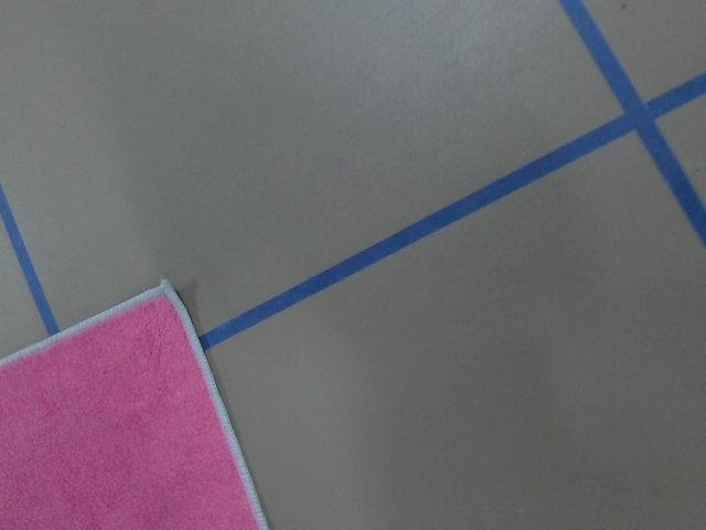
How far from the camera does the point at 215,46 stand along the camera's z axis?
0.332 meters

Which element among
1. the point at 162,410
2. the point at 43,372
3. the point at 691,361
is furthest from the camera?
the point at 43,372

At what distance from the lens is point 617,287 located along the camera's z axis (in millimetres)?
267

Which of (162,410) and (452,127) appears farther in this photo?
(162,410)

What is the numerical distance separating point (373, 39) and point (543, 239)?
154 mm

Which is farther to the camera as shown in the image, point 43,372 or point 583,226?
point 43,372

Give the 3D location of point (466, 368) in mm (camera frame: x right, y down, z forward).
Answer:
(63, 59, 286)

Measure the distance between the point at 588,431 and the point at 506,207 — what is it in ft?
0.417

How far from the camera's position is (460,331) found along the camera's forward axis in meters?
0.288

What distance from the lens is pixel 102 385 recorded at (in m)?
0.345

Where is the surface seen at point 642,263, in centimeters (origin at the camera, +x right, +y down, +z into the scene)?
(15.0, 0.0, 26.4)

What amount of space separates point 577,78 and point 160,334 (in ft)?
0.963

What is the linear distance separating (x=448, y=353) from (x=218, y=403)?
0.147 metres

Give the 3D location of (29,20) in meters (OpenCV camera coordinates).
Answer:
(-0.239, -0.179, 0.374)

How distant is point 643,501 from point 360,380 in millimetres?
161

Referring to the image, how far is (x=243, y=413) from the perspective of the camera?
12.64 inches

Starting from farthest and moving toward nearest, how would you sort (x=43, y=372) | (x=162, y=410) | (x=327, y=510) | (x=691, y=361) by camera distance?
(x=43, y=372)
(x=162, y=410)
(x=327, y=510)
(x=691, y=361)

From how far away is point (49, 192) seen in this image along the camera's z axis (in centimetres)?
36.5

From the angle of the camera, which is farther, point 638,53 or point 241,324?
point 241,324

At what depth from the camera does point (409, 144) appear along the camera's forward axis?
29.7 cm

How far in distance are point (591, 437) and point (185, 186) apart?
0.933 ft

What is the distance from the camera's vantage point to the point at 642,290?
0.263 meters

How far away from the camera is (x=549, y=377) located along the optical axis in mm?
275
